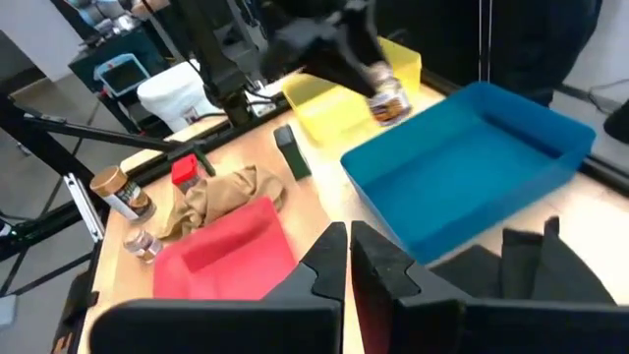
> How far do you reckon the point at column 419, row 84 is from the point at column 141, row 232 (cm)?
57.2 centimetres
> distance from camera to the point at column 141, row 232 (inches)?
20.6 inches
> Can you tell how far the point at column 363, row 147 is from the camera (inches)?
18.5 inches
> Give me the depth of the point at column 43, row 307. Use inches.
75.8 inches
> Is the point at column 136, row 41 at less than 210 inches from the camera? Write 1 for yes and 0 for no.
1
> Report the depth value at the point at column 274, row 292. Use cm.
6.1 centimetres
